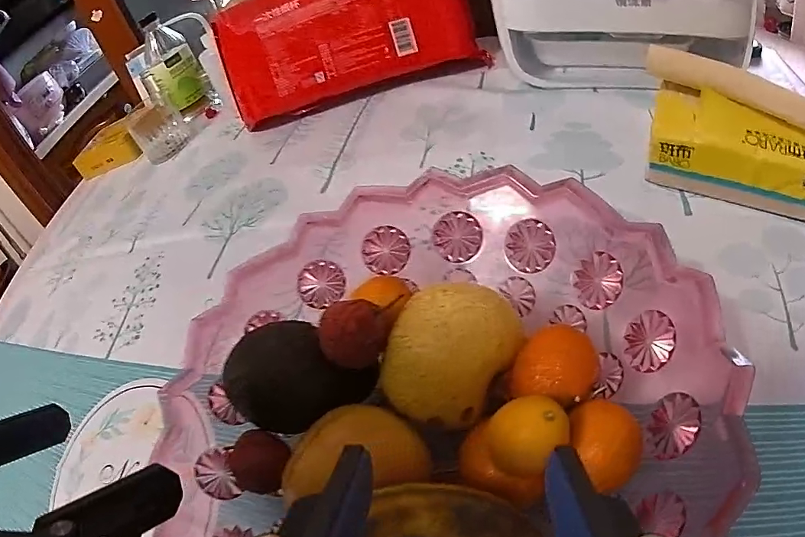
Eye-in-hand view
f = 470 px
Input: How far should the jaws open to grab the red lychee in cm?
Output: 3.2 cm.
Input: What is the distance between the camera and the dark avocado in cm?
Output: 20.4 cm.
Input: Tell me the distance from the viewpoint to the red lychee. (in cm)
Output: 20.4 cm.
Input: how far away is the yellow citrus from the camera in this shot
(in cm)
Output: 16.9 cm.
Input: What is the distance between the camera and the browned banana in cm?
Output: 15.4 cm.
Input: Who is nearer to the camera, the yellow tissue pack or the rough yellow melon-like fruit?
Output: The rough yellow melon-like fruit.
